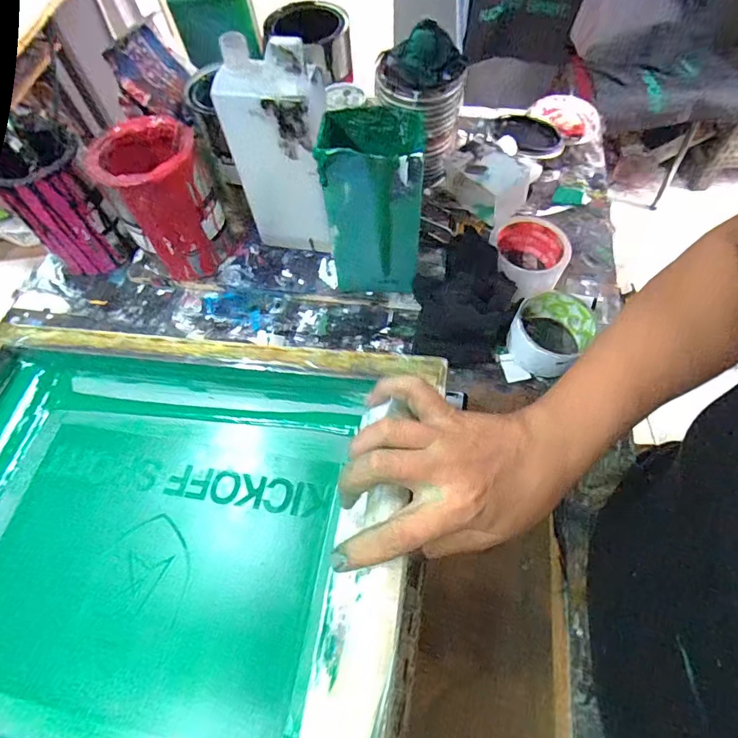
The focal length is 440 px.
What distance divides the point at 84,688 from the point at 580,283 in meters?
0.629

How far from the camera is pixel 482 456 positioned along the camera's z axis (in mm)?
272

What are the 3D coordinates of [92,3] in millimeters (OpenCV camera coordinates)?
(-914, -1210, 1462)

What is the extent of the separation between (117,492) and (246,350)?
0.595 ft

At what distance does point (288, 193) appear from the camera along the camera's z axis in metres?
0.489

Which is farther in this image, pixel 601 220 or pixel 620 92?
pixel 620 92

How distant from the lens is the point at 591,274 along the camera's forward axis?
538 millimetres

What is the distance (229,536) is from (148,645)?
9.9 cm

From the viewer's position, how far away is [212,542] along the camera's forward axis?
38.6 cm

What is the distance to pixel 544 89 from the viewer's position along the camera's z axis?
150.2 centimetres

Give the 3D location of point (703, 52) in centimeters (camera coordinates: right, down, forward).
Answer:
(100.5, -95.1, 131.7)

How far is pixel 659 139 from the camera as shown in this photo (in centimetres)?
154.6

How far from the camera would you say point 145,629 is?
1.189 feet

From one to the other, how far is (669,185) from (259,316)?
74.97 inches

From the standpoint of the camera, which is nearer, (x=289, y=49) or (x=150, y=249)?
(x=289, y=49)

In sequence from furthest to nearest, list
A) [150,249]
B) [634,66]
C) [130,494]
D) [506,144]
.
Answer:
[634,66]
[506,144]
[150,249]
[130,494]

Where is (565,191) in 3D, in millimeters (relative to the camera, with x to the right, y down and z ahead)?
(271, -245, 606)

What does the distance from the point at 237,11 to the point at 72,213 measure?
1.002 ft

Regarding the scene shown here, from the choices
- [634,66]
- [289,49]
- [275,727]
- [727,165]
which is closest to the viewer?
[275,727]

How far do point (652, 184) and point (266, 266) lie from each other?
1815 mm

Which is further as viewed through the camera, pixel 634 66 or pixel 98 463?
pixel 634 66

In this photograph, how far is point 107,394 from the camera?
0.477m

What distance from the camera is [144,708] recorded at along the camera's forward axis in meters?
0.333
